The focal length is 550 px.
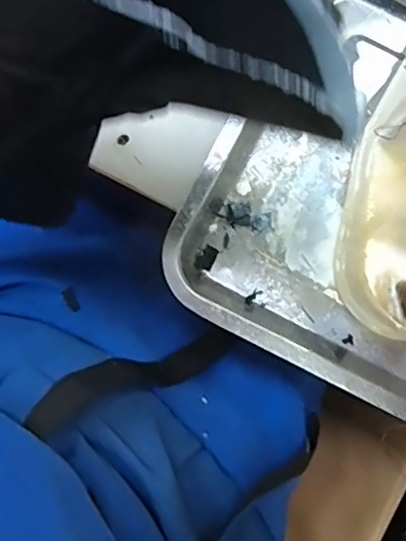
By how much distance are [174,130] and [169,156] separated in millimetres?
19

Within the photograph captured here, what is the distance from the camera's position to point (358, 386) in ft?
1.171

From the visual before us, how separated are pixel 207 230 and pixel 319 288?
0.088m

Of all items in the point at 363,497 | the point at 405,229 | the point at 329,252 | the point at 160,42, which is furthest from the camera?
the point at 363,497

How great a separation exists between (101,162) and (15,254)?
113 mm

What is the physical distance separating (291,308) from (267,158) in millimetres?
108

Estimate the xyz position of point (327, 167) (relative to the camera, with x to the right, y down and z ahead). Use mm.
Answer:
(90, -75, 385)

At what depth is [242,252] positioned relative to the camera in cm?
38.6

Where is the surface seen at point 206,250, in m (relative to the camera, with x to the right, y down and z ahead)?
(0.003, -0.015, 0.385)

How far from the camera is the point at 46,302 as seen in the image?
0.440 m

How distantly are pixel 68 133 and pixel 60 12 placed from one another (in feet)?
0.266

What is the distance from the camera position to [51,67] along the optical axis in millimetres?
178

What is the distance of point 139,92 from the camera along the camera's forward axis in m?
0.211

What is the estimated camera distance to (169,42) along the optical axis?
0.503 feet

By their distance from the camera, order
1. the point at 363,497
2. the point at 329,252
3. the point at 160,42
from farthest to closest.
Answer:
the point at 363,497 > the point at 329,252 > the point at 160,42

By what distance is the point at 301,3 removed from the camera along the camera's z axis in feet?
0.705

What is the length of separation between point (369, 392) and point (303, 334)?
5.6 centimetres

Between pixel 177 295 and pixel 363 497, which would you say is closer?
pixel 177 295

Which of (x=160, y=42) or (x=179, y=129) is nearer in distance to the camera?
(x=160, y=42)

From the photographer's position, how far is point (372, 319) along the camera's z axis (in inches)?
14.67

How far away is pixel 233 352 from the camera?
1.498 feet

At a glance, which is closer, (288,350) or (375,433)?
(288,350)

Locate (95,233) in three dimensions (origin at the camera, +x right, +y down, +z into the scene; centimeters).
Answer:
(-9.0, -3.3, 47.1)
